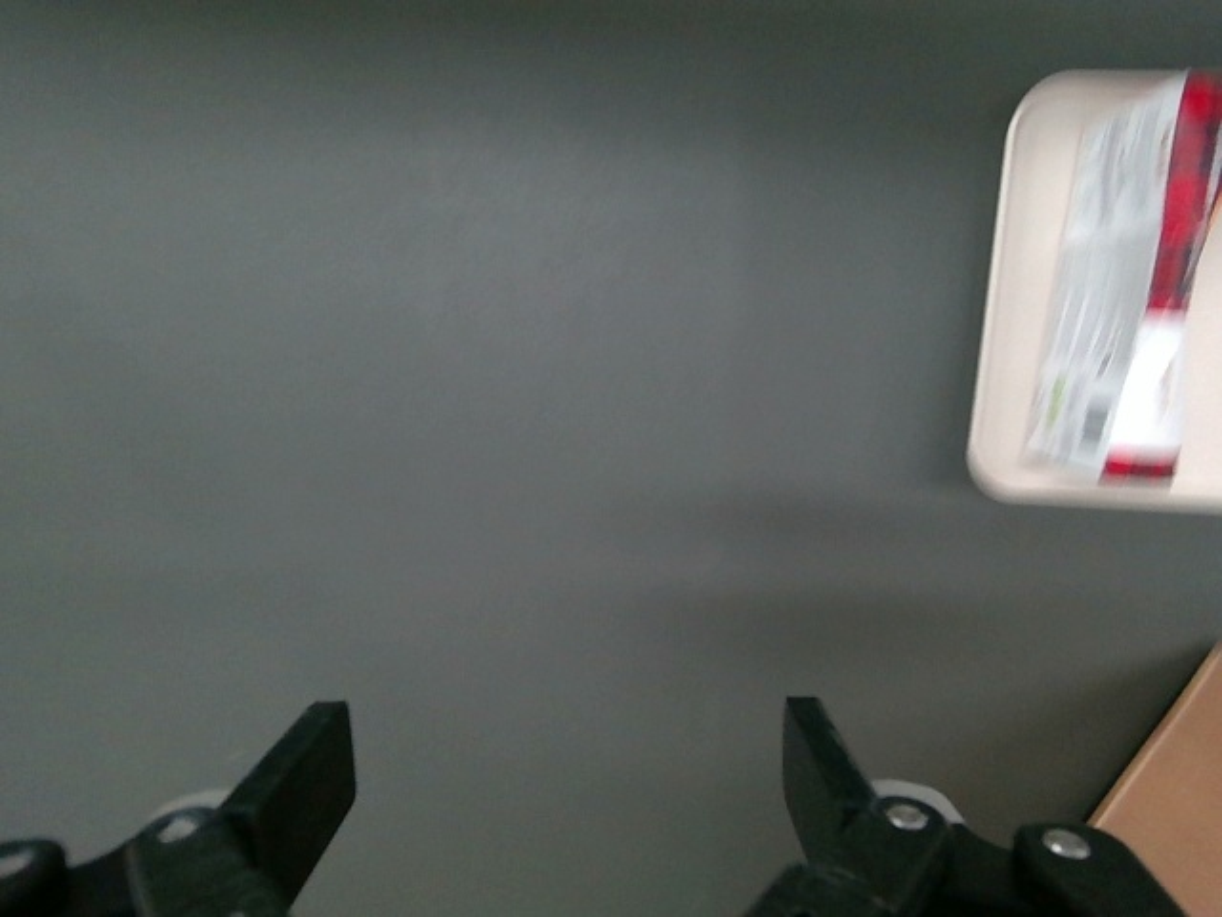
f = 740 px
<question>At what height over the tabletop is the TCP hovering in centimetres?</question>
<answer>37 centimeters.</answer>
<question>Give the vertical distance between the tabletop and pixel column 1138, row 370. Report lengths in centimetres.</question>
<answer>9 centimeters.</answer>
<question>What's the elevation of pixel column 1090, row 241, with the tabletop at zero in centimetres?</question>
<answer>2 centimeters.</answer>
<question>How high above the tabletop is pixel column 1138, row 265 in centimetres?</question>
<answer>8 centimeters.</answer>
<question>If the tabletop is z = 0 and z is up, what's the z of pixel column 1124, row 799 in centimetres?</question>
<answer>2 centimeters.</answer>
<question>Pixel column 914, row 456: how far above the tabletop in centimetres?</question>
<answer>0 centimeters.</answer>
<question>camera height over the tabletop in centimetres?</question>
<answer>52 centimeters.</answer>
